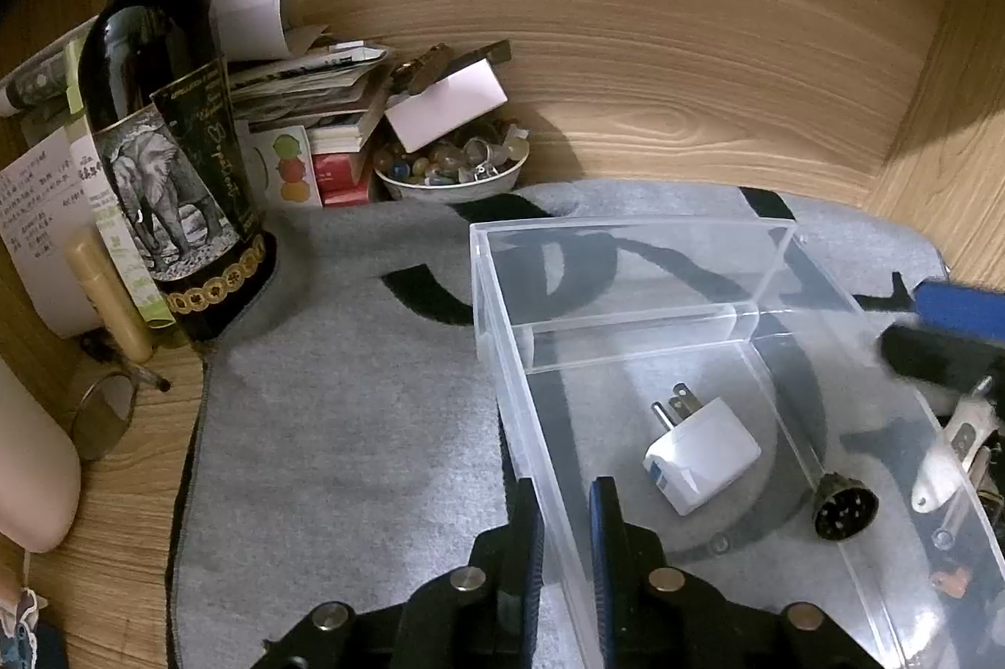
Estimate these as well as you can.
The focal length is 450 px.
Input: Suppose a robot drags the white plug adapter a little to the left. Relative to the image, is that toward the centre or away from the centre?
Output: toward the centre
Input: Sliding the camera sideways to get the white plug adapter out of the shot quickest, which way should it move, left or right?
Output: left
